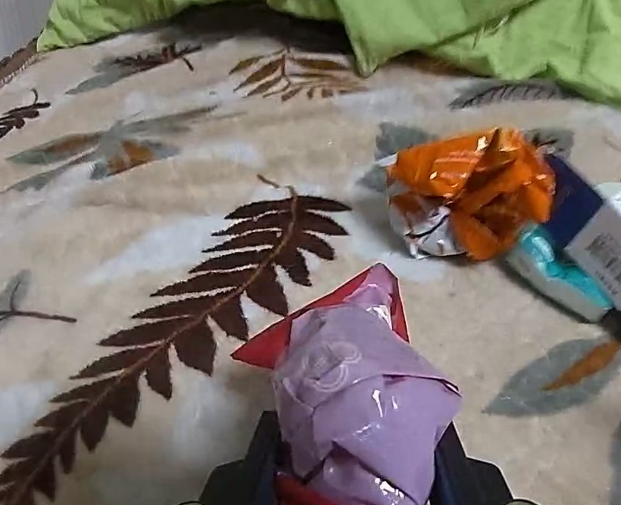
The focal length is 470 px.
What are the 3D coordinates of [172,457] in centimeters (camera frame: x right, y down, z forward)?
(-4.9, 6.8, 14.5)

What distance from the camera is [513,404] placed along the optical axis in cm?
16.3

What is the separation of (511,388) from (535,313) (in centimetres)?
4.7

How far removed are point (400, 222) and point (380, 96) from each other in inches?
7.41

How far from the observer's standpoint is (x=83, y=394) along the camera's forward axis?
0.163 metres

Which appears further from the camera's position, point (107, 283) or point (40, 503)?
point (107, 283)

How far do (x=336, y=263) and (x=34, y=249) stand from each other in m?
0.166

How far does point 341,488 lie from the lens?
7.9 centimetres

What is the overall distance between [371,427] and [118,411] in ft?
0.384

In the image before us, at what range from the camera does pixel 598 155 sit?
0.319m

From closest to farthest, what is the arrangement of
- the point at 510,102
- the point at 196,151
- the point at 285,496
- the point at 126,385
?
the point at 285,496 → the point at 126,385 → the point at 196,151 → the point at 510,102

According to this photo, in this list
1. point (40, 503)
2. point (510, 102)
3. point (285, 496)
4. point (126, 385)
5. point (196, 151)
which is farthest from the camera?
point (510, 102)

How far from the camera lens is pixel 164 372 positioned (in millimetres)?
173

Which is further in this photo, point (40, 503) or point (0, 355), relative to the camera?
point (0, 355)

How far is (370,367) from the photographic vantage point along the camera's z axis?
8.8 cm

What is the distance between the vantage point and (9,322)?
0.625 ft

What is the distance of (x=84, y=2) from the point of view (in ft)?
1.620

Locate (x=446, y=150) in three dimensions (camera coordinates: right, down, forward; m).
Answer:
(0.059, -0.045, 0.197)

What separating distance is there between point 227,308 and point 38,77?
45.5cm

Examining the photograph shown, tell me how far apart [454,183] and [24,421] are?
7.91 inches

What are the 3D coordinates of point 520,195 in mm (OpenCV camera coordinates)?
(86, -25, 181)

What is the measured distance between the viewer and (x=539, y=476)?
138mm

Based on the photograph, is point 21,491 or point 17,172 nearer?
point 21,491
